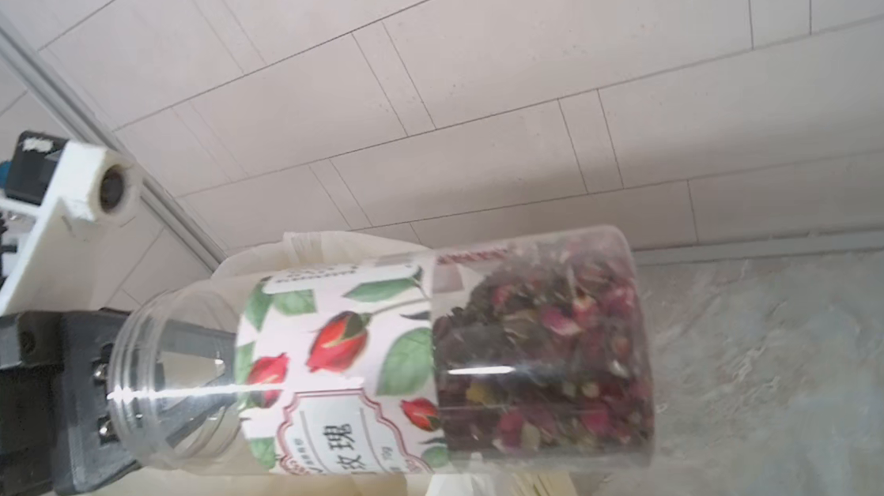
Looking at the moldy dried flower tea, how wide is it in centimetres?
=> 5.2 centimetres
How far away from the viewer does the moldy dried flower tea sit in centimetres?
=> 13.1 centimetres
